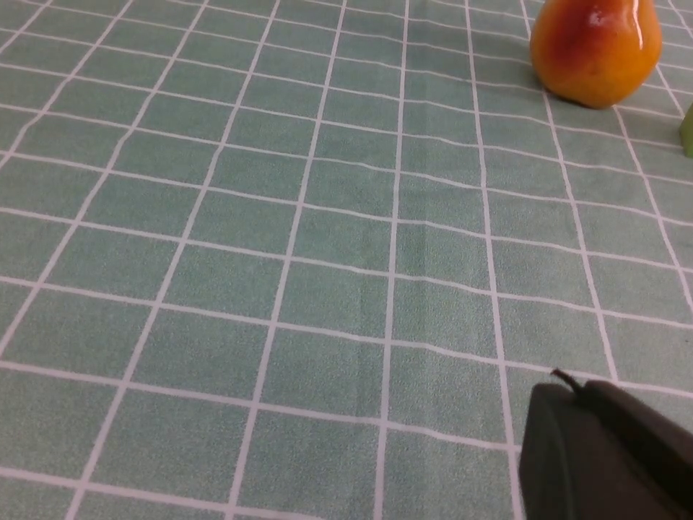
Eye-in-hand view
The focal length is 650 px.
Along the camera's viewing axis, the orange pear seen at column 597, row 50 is 41.0cm out.
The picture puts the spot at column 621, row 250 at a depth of 35.3cm.
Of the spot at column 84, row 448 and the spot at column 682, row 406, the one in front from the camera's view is the spot at column 84, row 448.
